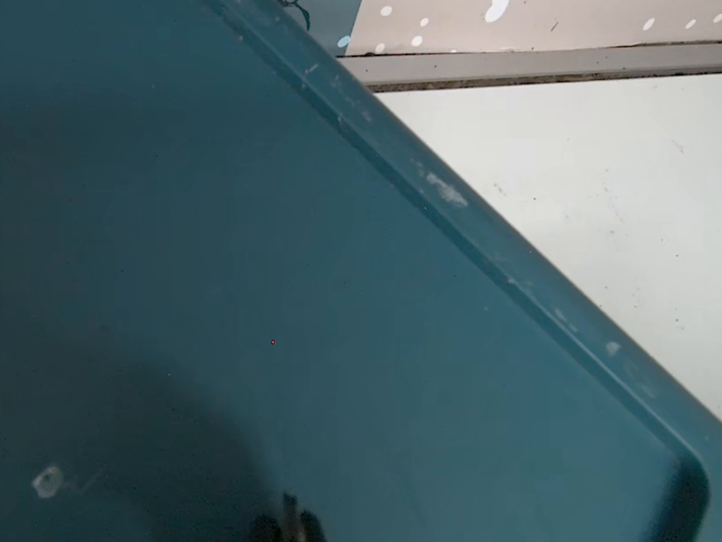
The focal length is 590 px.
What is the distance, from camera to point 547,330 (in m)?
0.128

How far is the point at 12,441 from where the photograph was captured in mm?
93

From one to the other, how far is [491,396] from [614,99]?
0.432 meters

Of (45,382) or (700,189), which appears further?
(700,189)

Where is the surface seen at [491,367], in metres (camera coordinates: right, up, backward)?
(0.024, -0.017, -0.122)

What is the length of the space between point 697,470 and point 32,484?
122mm

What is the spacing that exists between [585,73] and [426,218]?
1.440 feet

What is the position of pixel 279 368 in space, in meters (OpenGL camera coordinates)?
(-0.016, -0.016, -0.109)

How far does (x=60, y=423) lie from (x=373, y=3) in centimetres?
36.8

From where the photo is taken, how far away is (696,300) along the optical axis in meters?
0.462

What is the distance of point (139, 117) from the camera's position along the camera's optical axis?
0.370 ft

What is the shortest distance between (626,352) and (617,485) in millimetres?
24

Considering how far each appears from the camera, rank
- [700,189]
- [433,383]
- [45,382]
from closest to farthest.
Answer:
1. [45,382]
2. [433,383]
3. [700,189]

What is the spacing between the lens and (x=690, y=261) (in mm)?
469

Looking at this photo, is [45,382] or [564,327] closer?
[45,382]

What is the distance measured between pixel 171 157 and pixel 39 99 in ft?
0.094

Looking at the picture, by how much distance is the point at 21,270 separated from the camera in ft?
0.326

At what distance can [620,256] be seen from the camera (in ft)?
1.467

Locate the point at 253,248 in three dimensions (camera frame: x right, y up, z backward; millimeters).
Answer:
(-21, 4, -113)

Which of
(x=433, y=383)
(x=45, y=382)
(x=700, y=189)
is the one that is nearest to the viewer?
(x=45, y=382)

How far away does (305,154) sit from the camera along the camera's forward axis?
0.122m

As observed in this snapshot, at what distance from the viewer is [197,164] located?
0.114 metres

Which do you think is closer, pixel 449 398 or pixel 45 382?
pixel 45 382
